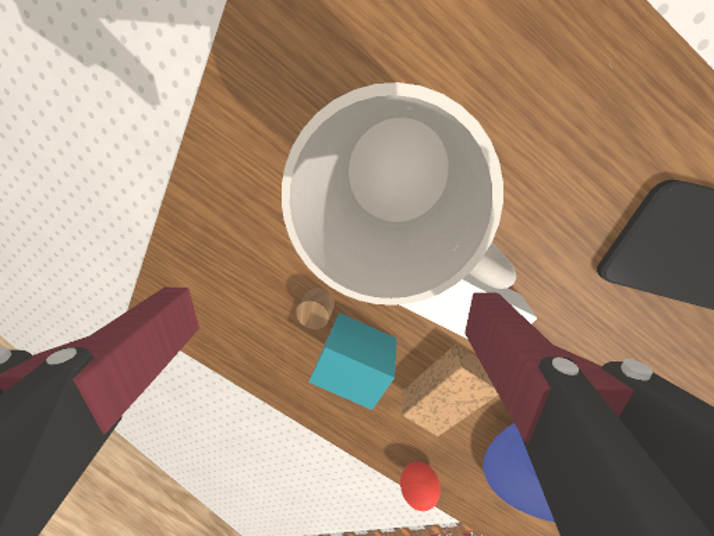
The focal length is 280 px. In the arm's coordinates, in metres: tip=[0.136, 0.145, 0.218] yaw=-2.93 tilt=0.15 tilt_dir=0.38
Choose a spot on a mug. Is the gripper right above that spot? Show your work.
Mug: pixel (395, 196)
Spot straight below the gripper: (372, 219)
Offset right in the picture: about 0.016 m
Offset up in the picture: about 0.018 m
Picture right, in the arm's axes = (cos(yaw), sin(yaw)) = (cos(-2.93), sin(-2.93)) = (-0.978, -0.210)
Picture up, in the arm's axes = (-sin(yaw), cos(yaw)) = (0.210, -0.978)
Move = offset right * picture right + offset up * picture up = 0.016 * (-0.978, -0.210) + 0.018 * (0.210, -0.978) = (-0.012, -0.021) m
New position = tip + move = (0.136, 0.145) + (-0.012, -0.021) = (0.124, 0.124) m
Length of the move = sqrt((-0.012)^2 + (-0.021)^2) = 0.024 m
Lined up (within 0.02 m)? 0.024 >= 0.02, so no
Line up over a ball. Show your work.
Ball: pixel (420, 486)
Spot straight below the gripper: (372, 219)
Offset right in the picture: about 0.063 m
Offset up in the picture: about -0.269 m
Picture right, in the arm's axes = (cos(yaw), sin(yaw)) = (cos(-2.93), sin(-2.93)) = (-0.978, -0.210)
Picture up, in the arm's axes = (-sin(yaw), cos(yaw)) = (0.210, -0.978)
Move = offset right * picture right + offset up * picture up = 0.063 * (-0.978, -0.210) + (-0.269) * (0.210, -0.978) = (-0.118, 0.250) m
New position = tip + move = (0.136, 0.145) + (-0.118, 0.250) = (0.018, 0.395) m
Length of the move = sqrt((-0.118)^2 + 0.250^2) = 0.276 m
Lined up to begin with (within 0.02 m)? 0.276 >= 0.02, so no
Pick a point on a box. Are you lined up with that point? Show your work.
Box: pixel (448, 391)
Spot straight below the gripper: (372, 219)
Offset right in the picture: about 0.071 m
Offset up in the picture: about -0.134 m
Picture right, in the arm's axes = (cos(yaw), sin(yaw)) = (cos(-2.93), sin(-2.93)) = (-0.978, -0.210)
Picture up, in the arm's axes = (-sin(yaw), cos(yaw)) = (0.210, -0.978)
Move = offset right * picture right + offset up * picture up = 0.071 * (-0.978, -0.210) + (-0.134) * (0.210, -0.978) = (-0.098, 0.116) m
New position = tip + move = (0.136, 0.145) + (-0.098, 0.116) = (0.038, 0.261) m
Length of the move = sqrt((-0.098)^2 + 0.116^2) = 0.152 m
Lined up (within 0.02 m)? 0.152 >= 0.02, so no
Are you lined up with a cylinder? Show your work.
Cylinder: pixel (315, 309)
Spot straight below the gripper: (372, 219)
Offset right in the picture: about -0.041 m
Offset up in the picture: about -0.071 m
Picture right, in the arm's axes = (cos(yaw), sin(yaw)) = (cos(-2.93), sin(-2.93)) = (-0.978, -0.210)
Picture up, in the arm's axes = (-sin(yaw), cos(yaw)) = (0.210, -0.978)
Move = offset right * picture right + offset up * picture up = -0.041 * (-0.978, -0.210) + (-0.071) * (0.210, -0.978) = (0.025, 0.078) m
New position = tip + move = (0.136, 0.145) + (0.025, 0.078) = (0.161, 0.223) m
Length of the move = sqrt(0.025^2 + 0.078^2) = 0.082 m
Lined up (within 0.02 m)? 0.082 >= 0.02, so no
